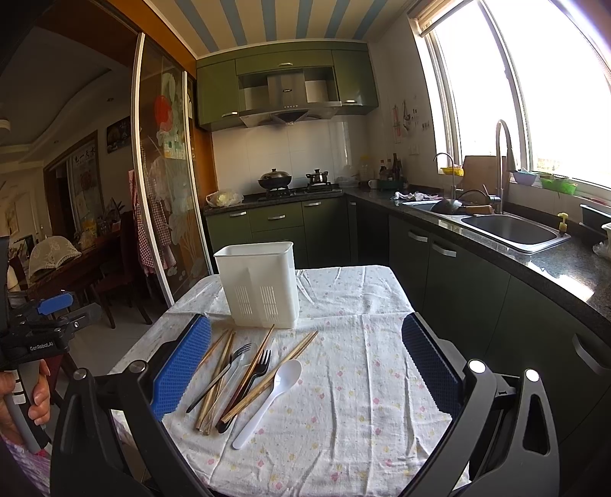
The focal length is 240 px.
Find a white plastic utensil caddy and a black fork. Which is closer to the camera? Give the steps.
White plastic utensil caddy: at (257, 273), depth ≈ 40.7 cm
Black fork: at (262, 366), depth ≈ 34.3 cm
Comparison: 34.3 < 40.7
Answer: black fork
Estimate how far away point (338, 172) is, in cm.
248.5
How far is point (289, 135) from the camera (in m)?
2.322
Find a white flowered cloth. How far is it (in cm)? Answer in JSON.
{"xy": [357, 427], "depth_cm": 22.6}
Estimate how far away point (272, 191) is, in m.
2.221
